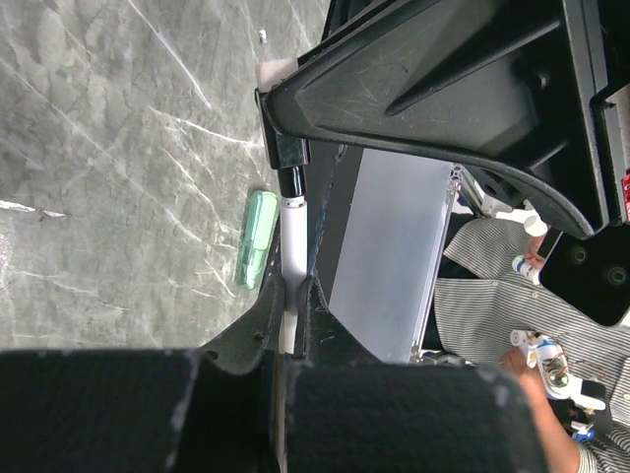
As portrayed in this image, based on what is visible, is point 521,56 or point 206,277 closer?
point 521,56

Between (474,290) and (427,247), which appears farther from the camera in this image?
(474,290)

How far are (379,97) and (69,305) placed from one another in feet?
0.688

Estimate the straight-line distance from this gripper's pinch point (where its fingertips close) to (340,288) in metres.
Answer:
0.337

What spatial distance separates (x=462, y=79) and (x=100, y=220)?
208 mm

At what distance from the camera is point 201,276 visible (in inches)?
11.73

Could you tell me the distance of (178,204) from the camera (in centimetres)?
26.9

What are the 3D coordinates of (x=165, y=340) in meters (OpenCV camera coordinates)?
(-0.108, 0.074, 0.280)

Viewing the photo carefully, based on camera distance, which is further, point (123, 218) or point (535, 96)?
point (123, 218)

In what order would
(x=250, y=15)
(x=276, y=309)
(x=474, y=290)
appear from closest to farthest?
(x=276, y=309) < (x=250, y=15) < (x=474, y=290)

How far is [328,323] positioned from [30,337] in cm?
19.4

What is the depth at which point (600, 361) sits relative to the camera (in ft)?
2.810

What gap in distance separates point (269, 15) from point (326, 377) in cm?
33.8

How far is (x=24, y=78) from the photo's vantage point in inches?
7.26

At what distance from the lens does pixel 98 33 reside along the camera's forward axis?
208 millimetres

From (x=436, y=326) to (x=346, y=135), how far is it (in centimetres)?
102.4

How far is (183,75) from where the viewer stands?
0.836ft

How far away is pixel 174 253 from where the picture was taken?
0.900 feet

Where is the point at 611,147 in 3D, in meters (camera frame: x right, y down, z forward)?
(0.090, -0.028, 0.115)

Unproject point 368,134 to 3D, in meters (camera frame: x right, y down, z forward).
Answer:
(0.016, -0.031, 0.113)

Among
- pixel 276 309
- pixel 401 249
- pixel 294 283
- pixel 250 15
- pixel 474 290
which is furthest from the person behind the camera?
pixel 474 290

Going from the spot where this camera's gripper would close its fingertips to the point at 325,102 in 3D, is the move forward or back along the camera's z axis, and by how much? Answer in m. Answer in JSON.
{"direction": "back", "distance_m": 0.043}

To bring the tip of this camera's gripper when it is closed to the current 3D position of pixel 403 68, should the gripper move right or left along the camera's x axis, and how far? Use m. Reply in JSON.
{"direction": "right", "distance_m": 0.031}

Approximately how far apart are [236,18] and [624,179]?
266mm

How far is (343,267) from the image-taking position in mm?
476

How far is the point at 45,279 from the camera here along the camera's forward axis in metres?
0.207

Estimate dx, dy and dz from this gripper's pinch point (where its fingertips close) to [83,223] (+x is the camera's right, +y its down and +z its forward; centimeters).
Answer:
(-12.6, -2.7, 6.9)
